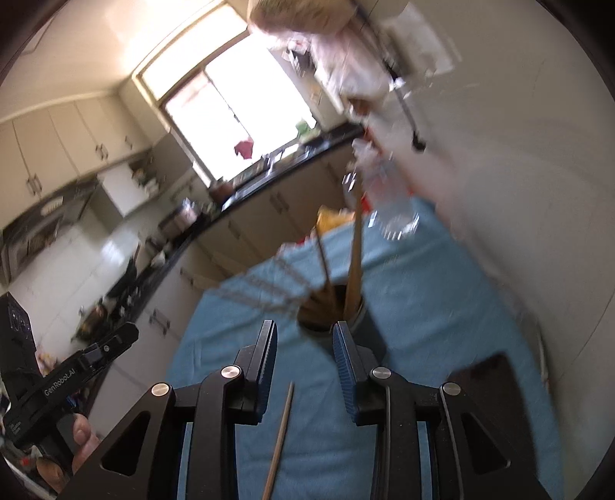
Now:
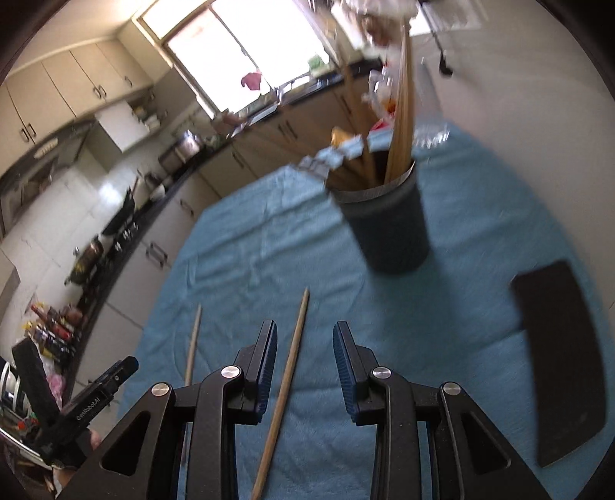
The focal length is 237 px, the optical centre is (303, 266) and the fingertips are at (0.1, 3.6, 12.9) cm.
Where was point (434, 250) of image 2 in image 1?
[389, 351]
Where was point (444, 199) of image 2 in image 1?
[405, 302]
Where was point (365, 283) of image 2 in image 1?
[334, 380]
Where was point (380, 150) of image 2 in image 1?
[340, 285]
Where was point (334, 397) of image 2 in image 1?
[311, 461]
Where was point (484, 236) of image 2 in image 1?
[432, 337]
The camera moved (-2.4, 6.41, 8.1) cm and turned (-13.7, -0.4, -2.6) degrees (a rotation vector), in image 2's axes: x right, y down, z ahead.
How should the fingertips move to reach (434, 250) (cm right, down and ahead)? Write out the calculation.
Match in image 1: (389, 351)
Lens distortion: too large to triangulate
Depth by eye ≈ 21.5 cm
Right of the camera ≈ 13.5 cm
Down from the camera ≈ -1.6 cm
Offset = (right, down, depth) - fingertips = (13.5, -1.6, 21.5) - (0.1, 3.6, 12.9) = (13.4, -5.2, 8.6) cm
Is that point where the fingertips would close? no
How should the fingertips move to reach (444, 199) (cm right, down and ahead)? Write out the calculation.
Match in image 1: (405, 302)
Lens distortion: too large to triangulate
Depth by eye ≈ 24.7 cm
Right of the camera ≈ 17.5 cm
Down from the camera ≈ -8.2 cm
Offset = (right, down, depth) - fingertips = (17.5, -8.2, 24.7) - (0.1, 3.6, 12.9) = (17.4, -11.8, 11.8) cm
Is that point where the fingertips would close? no
